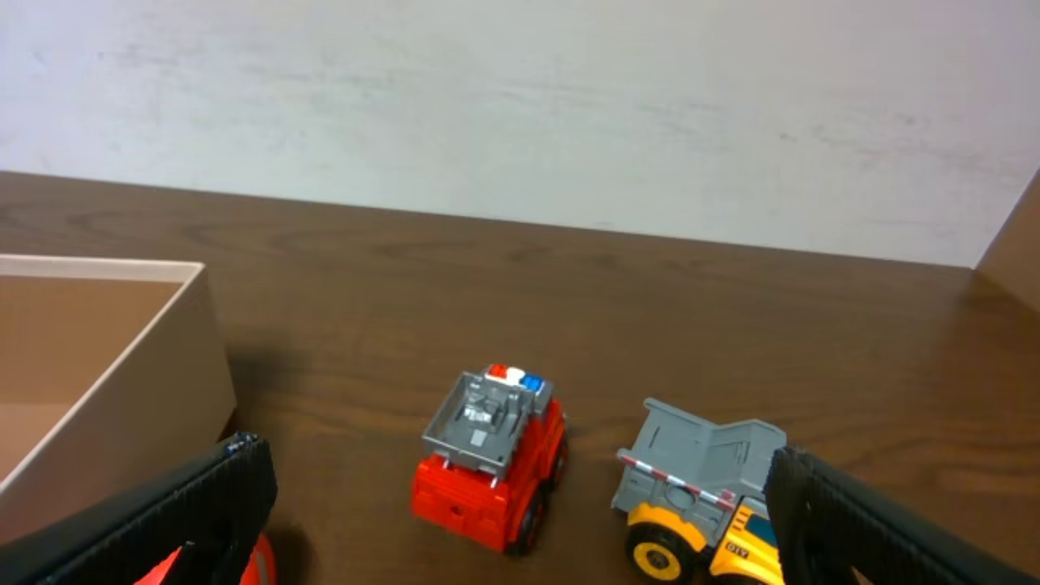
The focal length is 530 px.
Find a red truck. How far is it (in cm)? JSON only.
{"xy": [493, 465], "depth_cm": 21.6}
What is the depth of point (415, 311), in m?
0.442
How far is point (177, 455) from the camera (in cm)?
26.0
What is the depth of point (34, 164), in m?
0.599
